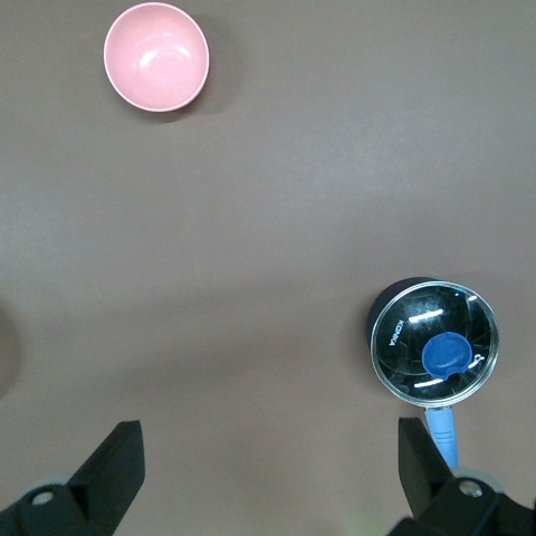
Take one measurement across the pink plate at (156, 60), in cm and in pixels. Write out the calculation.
Actual size ≈ 13.4 cm
Opposite edges: (104, 56), (208, 56)
Size in pixels = 208 - 104 = 104 px
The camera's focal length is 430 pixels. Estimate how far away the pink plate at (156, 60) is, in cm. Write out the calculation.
Distance from the camera = focal length × actual size / size in pixels = 430 × 13.4 / 104 = 55.4 cm
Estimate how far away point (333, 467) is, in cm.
67.2
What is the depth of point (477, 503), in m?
0.10
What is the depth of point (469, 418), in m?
0.66
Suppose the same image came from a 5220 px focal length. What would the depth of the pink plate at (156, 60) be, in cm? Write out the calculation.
Distance from the camera = focal length × actual size / size in pixels = 5220 × 13.4 / 104 = 672.6 cm
